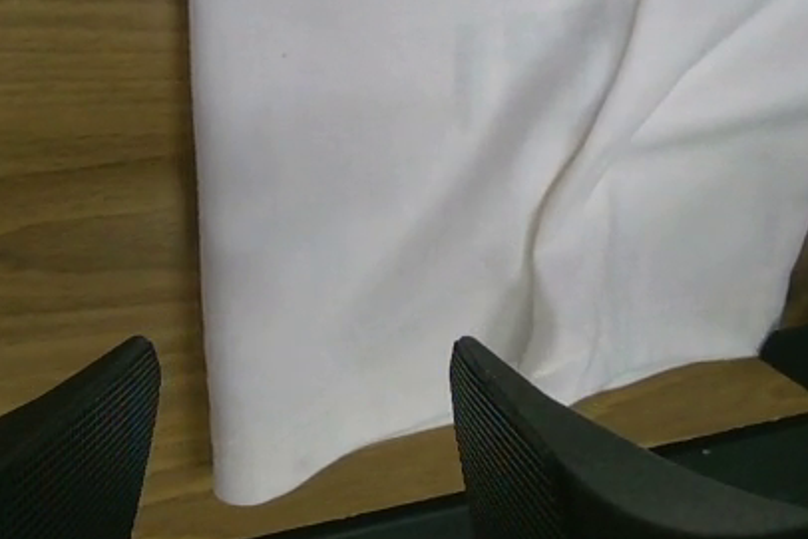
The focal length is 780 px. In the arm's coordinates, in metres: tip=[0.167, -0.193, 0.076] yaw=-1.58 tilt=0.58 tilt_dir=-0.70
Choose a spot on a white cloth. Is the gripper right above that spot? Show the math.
White cloth: pixel (546, 36)
Where the gripper would land: (212, 238)
Gap right in the picture ≈ 0.098 m
Gap up in the picture ≈ 0.045 m
Picture right, in the arm's axes = (cos(yaw), sin(yaw)) = (cos(-1.58), sin(-1.58)) = (-0.009, -1.000)
Picture up, in the arm's axes = (-sin(yaw), cos(yaw)) = (1.000, -0.009)
Move = gap right × picture right + gap up × picture up = 0.098 × (-0.009, -1.000) + 0.045 × (1.000, -0.009) = (0.044, -0.098) m
Target = tip + move = (0.167, -0.193) + (0.044, -0.098) = (0.211, -0.291) m
Length of the move = √(0.044² + (-0.098)²) = 0.107 m
Lined up (within 0.02 m)? 0.107 ≥ 0.02, so no
